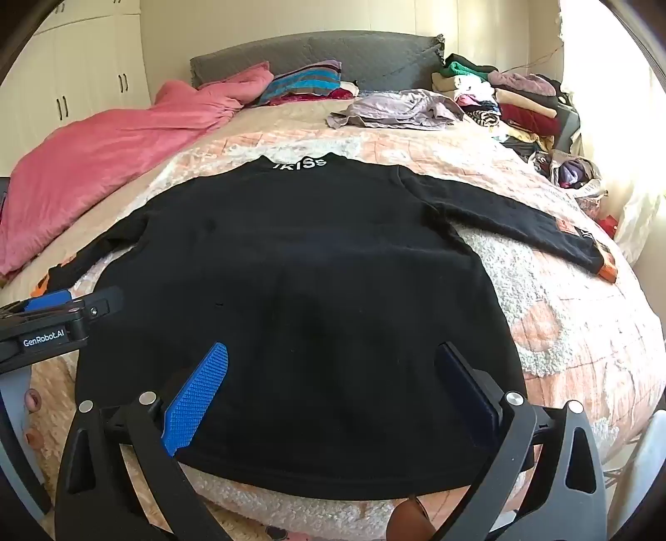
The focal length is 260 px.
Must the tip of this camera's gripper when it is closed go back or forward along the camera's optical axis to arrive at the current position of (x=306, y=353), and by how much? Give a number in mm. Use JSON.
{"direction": "forward", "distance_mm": 40}

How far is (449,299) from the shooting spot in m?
0.187

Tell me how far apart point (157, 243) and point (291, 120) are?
0.827 meters

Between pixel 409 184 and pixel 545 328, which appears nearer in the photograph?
pixel 545 328

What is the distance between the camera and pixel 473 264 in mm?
205

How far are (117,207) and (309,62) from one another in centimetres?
185.4

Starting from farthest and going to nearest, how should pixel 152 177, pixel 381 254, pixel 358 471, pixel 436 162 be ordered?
1. pixel 152 177
2. pixel 436 162
3. pixel 381 254
4. pixel 358 471

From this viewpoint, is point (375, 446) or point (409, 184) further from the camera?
point (409, 184)

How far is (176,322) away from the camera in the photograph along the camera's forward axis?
18.5cm

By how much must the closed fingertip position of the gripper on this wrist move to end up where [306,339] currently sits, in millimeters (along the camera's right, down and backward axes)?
(-18, 10, -46)

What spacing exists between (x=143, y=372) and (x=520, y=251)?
0.394 metres

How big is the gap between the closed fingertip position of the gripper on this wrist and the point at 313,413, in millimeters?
53

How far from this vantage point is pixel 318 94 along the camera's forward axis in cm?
140.5

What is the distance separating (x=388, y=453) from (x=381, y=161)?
1.542 feet

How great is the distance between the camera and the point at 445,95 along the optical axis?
4.390 ft

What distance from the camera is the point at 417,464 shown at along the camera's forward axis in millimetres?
113

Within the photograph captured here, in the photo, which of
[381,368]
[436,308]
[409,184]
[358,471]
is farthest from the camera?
[409,184]

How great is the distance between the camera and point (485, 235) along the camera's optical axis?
0.254m

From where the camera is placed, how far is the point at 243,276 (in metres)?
0.214

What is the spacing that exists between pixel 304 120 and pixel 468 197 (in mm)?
770

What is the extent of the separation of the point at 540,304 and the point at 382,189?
0.248 metres

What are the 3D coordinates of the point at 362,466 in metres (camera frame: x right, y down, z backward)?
(0.018, 0.111, -0.116)

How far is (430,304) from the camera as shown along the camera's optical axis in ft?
0.611

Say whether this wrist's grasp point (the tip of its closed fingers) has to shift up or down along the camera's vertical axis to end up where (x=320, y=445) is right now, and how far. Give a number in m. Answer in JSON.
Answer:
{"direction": "down", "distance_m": 0.066}

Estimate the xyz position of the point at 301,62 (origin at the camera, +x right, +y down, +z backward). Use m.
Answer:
(-0.234, -1.659, -1.489)

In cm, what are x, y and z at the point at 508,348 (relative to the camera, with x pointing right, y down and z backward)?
(13.2, 5.6, -15.1)

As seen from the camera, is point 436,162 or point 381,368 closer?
point 381,368
